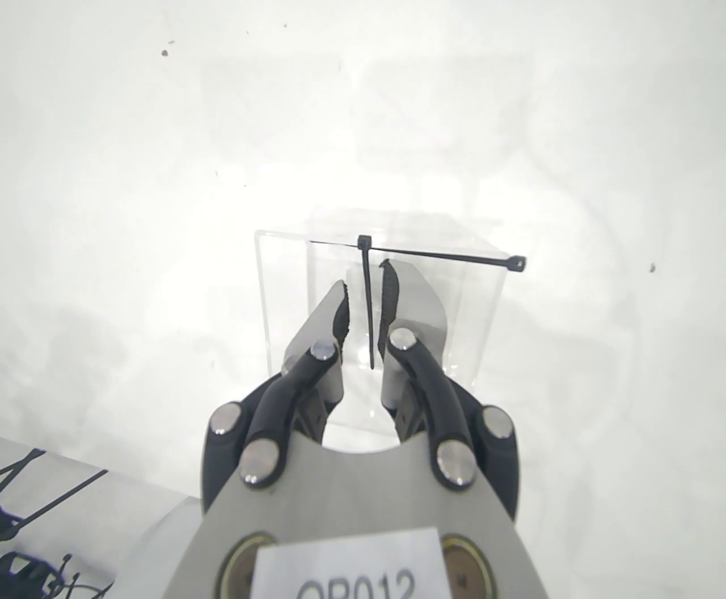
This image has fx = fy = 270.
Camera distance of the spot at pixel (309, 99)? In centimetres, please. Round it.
11 cm
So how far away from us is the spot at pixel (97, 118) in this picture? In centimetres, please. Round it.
13 cm
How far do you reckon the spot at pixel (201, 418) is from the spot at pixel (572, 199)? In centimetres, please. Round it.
29 cm
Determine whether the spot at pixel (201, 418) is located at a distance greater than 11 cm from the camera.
yes
